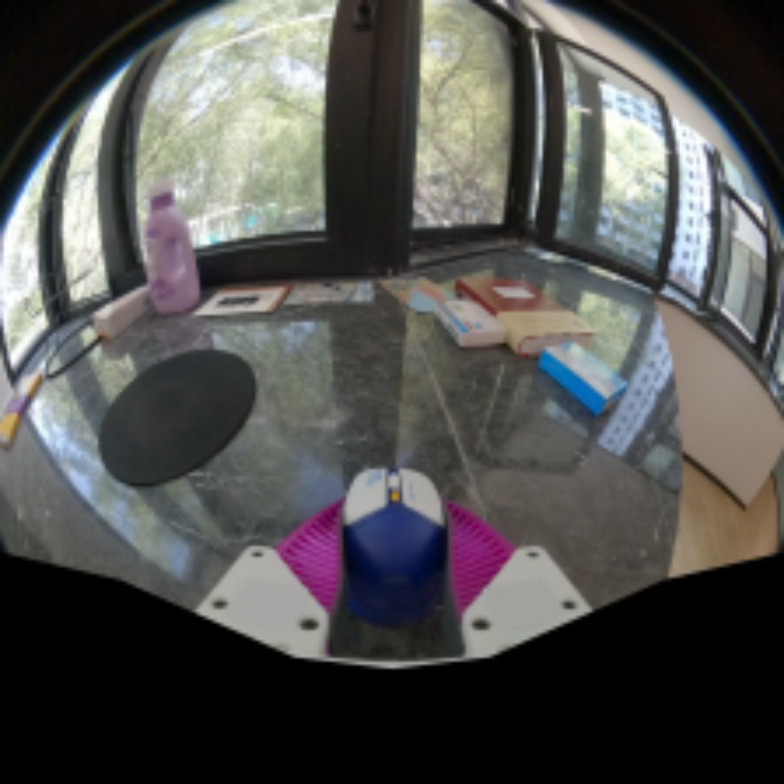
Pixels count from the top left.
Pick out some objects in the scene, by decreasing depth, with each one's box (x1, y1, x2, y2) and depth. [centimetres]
1. red book: [455, 276, 567, 315]; 44.9 cm
2. pink bottle: [144, 178, 200, 312]; 41.7 cm
3. white book: [434, 301, 508, 346]; 38.3 cm
4. beige book: [497, 312, 595, 357]; 35.8 cm
5. blue box: [539, 343, 626, 416]; 30.8 cm
6. black round mouse pad: [98, 350, 256, 486]; 26.4 cm

